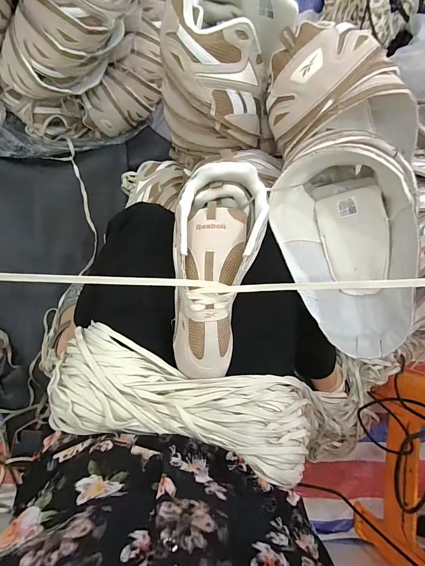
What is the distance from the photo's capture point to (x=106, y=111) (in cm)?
67.3

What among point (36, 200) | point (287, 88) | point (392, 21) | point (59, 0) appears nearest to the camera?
point (287, 88)

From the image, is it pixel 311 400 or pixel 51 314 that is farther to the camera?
pixel 51 314

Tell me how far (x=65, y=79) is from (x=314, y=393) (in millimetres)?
744

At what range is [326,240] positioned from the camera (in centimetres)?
45.3

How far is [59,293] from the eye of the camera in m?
0.705

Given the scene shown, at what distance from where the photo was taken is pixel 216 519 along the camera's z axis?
0.801ft

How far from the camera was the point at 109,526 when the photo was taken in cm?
23.1

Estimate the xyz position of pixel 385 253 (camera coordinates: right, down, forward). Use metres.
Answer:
(0.225, -0.038, 0.412)

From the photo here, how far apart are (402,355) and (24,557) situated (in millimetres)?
701

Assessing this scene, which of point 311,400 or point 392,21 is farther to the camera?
point 392,21

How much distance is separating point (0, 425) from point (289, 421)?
0.640 meters

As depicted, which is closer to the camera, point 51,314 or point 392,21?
point 51,314

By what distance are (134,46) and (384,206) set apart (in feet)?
1.908

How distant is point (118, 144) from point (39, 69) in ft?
0.709

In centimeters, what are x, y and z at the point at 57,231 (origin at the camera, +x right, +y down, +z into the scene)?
(-34.8, -11.6, 70.9)

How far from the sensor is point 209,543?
0.232 metres

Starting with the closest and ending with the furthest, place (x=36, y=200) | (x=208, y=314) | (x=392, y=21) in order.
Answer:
1. (x=208, y=314)
2. (x=36, y=200)
3. (x=392, y=21)

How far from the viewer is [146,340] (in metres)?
0.413

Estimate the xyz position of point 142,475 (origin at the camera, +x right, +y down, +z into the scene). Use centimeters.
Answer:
(-6.8, 18.9, 31.1)

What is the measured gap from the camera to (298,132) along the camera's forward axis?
46.1 cm

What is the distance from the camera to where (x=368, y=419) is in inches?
26.88

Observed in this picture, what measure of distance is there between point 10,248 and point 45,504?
0.561 metres
